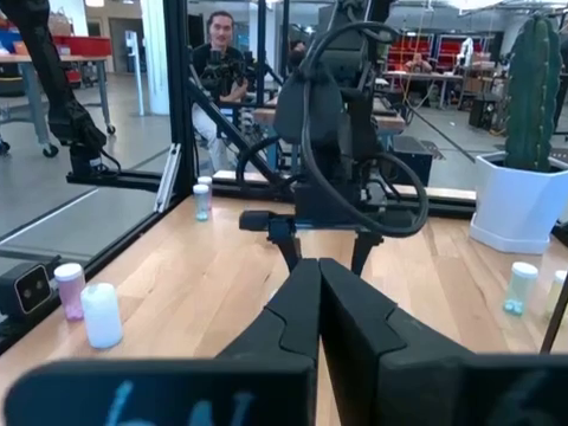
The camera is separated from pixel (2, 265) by 83.3 in.
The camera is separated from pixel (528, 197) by 23.0 in.
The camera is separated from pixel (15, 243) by 92.5 in.
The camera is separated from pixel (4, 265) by 83.2 in.
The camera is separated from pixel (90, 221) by 105.3 in.
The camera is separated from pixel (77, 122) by 31.3 in.
